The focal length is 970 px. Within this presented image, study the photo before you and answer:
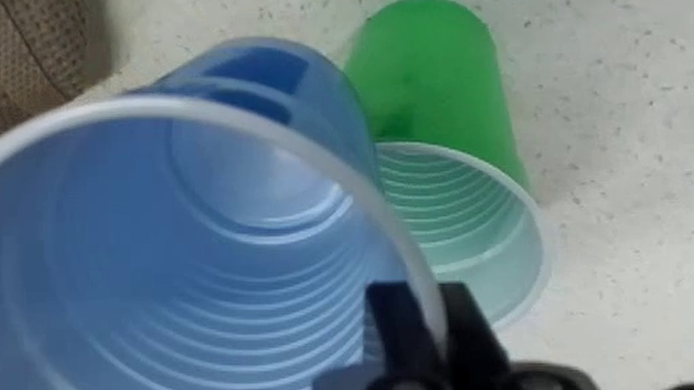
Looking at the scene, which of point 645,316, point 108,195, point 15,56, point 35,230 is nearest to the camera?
point 35,230

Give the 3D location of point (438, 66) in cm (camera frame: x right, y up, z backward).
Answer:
(3.0, 4.2, -33.3)

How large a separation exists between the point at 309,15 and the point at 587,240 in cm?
17.0

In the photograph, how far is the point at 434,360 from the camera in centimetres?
14.0

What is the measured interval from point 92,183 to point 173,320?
0.038 metres

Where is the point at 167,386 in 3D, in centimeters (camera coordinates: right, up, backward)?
(-4.0, -4.3, -21.4)

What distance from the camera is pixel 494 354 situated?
0.143 meters

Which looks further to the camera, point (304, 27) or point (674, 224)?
point (674, 224)

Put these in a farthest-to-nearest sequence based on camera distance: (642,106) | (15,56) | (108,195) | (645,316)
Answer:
(645,316), (642,106), (15,56), (108,195)

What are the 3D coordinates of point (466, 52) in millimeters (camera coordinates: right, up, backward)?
(41, 50, -354)

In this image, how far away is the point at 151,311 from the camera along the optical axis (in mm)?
228

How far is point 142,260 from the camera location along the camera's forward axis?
23.6 cm

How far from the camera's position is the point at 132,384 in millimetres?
209

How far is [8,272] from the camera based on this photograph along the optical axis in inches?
7.46

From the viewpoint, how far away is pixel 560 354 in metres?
0.515

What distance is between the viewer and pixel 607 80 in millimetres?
411

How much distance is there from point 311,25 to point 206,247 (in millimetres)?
171

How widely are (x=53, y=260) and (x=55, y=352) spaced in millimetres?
20

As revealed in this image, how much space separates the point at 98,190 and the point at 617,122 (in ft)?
0.862

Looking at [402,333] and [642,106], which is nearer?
[402,333]

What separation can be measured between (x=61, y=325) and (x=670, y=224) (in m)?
0.325

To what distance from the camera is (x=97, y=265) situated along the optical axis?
0.220 metres

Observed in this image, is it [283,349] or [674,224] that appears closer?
[283,349]
